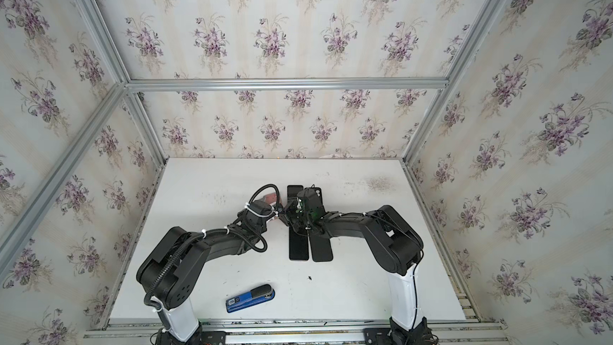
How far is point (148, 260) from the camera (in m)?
0.49
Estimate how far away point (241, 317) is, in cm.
79.6
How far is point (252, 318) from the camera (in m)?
0.80
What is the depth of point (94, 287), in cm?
81.3
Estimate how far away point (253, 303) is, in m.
0.81
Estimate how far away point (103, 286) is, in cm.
84.6
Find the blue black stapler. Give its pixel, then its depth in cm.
(265, 292), 79.1 cm
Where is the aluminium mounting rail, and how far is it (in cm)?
(318, 340), 75.8 cm
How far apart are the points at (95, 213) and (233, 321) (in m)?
0.55
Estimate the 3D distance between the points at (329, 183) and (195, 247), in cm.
78.3
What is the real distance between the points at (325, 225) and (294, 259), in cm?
22.7
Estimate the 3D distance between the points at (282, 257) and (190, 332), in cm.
38.7
